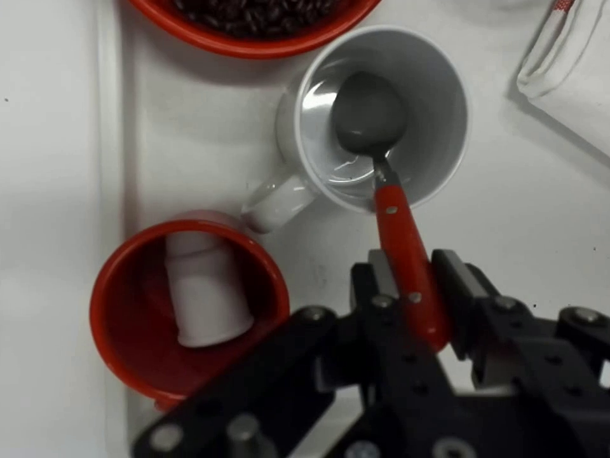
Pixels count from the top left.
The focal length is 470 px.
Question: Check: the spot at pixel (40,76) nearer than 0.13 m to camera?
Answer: No.

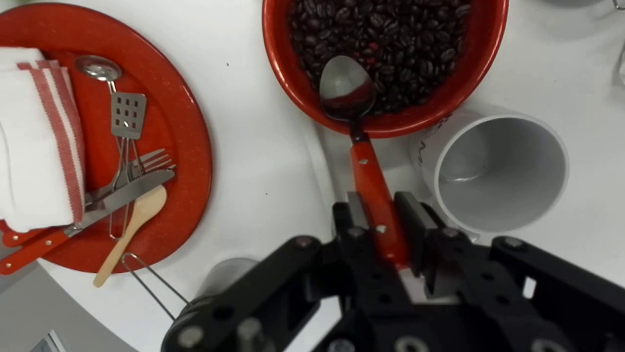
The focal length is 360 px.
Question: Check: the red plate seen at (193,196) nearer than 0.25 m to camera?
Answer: No.

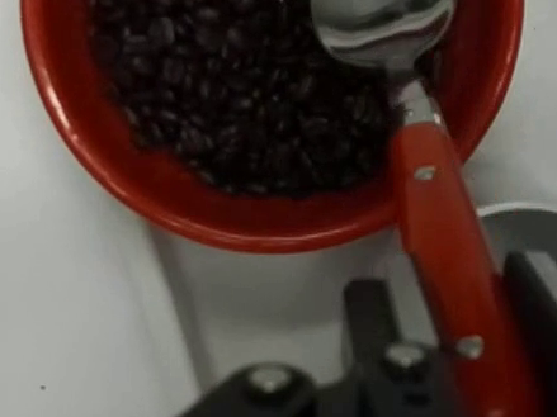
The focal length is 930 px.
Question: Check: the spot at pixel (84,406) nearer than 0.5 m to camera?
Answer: Yes.

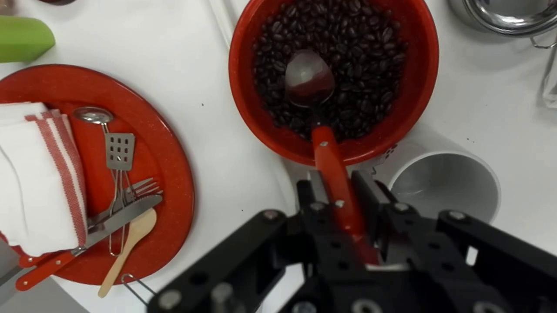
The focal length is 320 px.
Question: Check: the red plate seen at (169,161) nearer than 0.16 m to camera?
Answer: No.

